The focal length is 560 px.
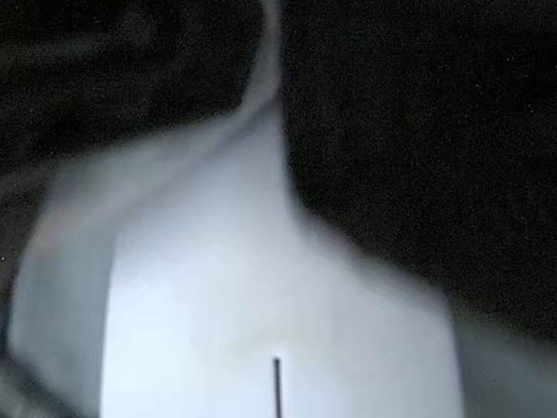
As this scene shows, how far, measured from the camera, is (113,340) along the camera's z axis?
8.4 cm

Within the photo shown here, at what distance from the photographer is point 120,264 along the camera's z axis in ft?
0.286

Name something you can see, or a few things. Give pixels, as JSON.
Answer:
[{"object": "black handle strap", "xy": [551, 140]}]

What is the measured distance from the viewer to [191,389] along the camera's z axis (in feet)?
0.267

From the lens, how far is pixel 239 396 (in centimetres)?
8.1

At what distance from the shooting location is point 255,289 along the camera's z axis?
0.085 metres

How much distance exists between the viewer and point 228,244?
8.7cm

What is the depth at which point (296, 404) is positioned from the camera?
0.080m

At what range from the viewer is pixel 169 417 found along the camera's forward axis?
8.0 centimetres
